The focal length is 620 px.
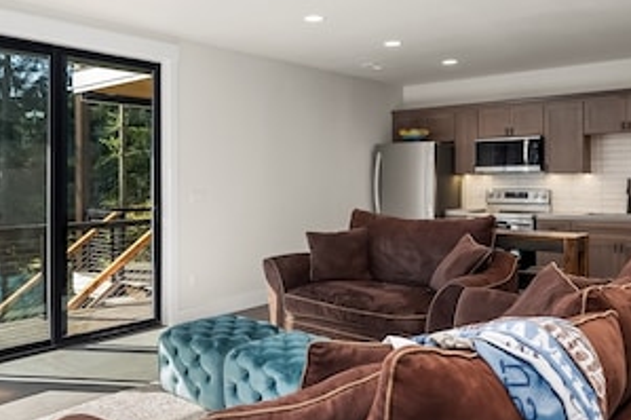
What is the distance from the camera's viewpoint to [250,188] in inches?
234

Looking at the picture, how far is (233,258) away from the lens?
19.0 feet

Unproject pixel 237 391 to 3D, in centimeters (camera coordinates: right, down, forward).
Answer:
(-37, 84, 293)

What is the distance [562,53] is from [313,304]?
369cm

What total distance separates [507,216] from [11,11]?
5.34 metres

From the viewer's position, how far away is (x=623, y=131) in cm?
624

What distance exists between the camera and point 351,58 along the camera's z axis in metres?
6.14

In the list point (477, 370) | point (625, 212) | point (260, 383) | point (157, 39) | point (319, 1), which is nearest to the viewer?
point (477, 370)

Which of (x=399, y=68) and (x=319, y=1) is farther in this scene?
(x=399, y=68)

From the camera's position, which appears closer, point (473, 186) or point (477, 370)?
point (477, 370)

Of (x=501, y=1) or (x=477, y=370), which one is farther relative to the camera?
(x=501, y=1)

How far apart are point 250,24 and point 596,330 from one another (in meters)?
3.88

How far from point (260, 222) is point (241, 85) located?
1340mm

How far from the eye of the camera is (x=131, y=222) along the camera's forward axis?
16.7 ft

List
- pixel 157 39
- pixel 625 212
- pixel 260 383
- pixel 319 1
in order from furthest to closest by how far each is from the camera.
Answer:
1. pixel 625 212
2. pixel 157 39
3. pixel 319 1
4. pixel 260 383

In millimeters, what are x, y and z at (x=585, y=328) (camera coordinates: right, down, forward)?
(607, 265, 1483)

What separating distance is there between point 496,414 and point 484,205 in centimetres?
657

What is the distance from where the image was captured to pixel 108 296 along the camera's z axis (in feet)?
16.8

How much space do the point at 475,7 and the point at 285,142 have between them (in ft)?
8.22

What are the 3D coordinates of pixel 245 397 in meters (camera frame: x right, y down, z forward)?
(-0.33, 0.85, 2.88)

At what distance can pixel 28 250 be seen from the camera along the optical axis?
172 inches

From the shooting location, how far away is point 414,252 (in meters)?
4.61

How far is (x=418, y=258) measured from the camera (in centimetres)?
459
